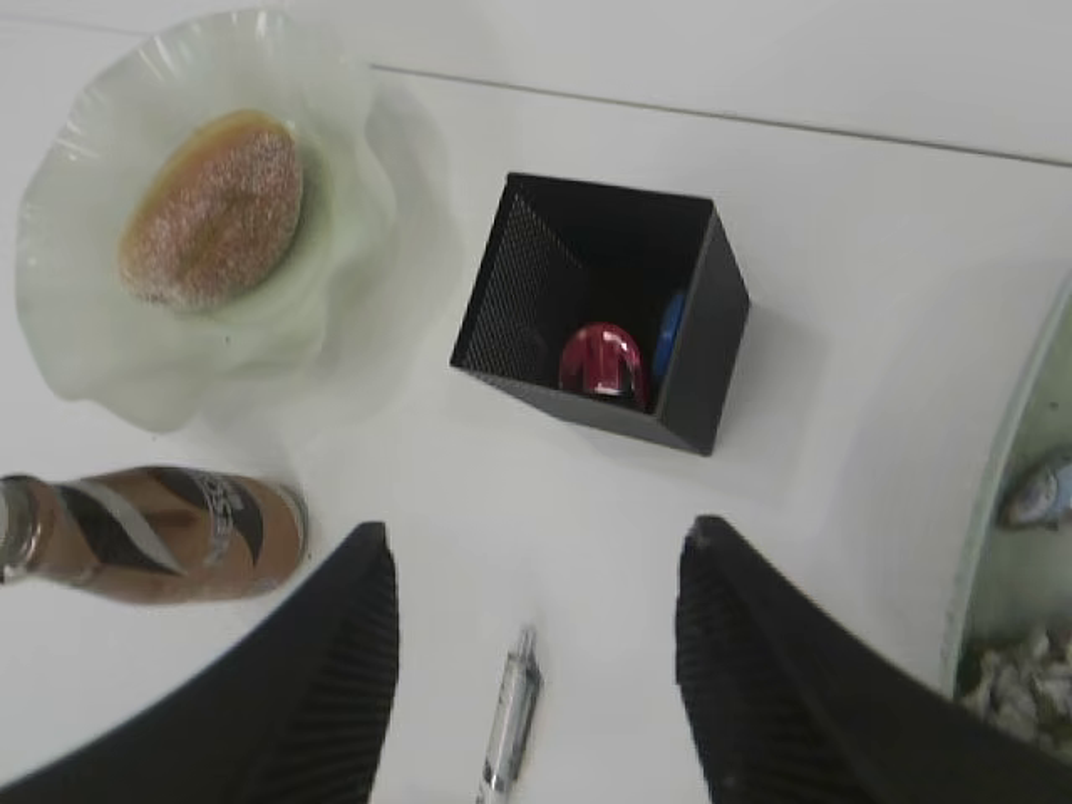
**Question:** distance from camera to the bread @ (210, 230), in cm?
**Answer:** Estimated at 39.1 cm.

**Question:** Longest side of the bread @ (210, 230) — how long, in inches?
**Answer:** Around 4.2 in long.

